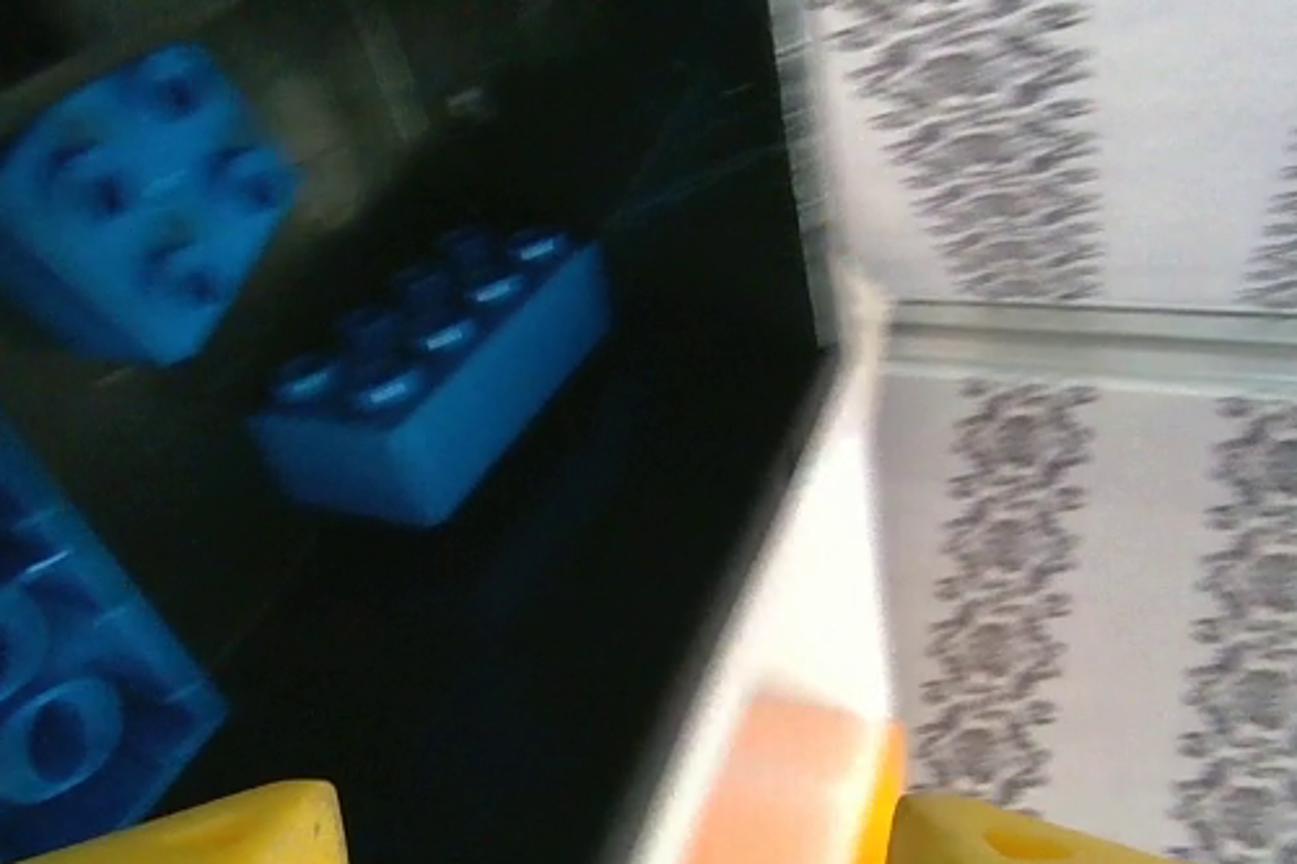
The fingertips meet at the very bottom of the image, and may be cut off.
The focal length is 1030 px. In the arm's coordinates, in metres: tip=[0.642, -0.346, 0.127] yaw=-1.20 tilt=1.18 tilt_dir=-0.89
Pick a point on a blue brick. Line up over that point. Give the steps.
Blue brick: at (123, 221)
Where the gripper would land: (92, 710)
Offset right in the image ≈ 0.006 m
Offset up in the image ≈ 0.058 m
Image right, in the arm's axes = (cos(yaw), sin(yaw)) = (cos(-1.20), sin(-1.20)) = (0.362, -0.932)
Image up, in the arm's axes = (-sin(yaw), cos(yaw)) = (0.932, 0.362)
Move = offset right · image right + offset up · image up = 0.006 · (0.362, -0.932) + 0.058 · (0.932, 0.362) = (0.056, 0.015) m
New position = tip + move = (0.642, -0.346) + (0.056, 0.015) = (0.698, -0.331) m
Length of the move = √(0.056² + 0.015²) = 0.058 m
Lined up to begin with (within 0.02 m)? 0.058 ≥ 0.02, so no
